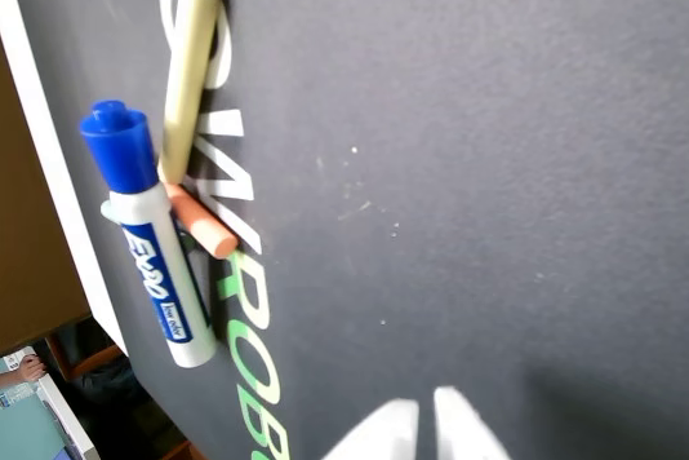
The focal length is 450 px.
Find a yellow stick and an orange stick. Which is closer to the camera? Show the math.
Yellow stick: at (189, 76), depth ≈ 13.2 cm
Orange stick: at (204, 226), depth ≈ 16.0 cm
Depths: 13.2 < 16.0
Closer: yellow stick
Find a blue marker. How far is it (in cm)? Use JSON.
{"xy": [150, 238], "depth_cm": 15.6}
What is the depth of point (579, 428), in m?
0.090
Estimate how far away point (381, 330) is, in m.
0.123
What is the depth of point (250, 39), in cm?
11.8
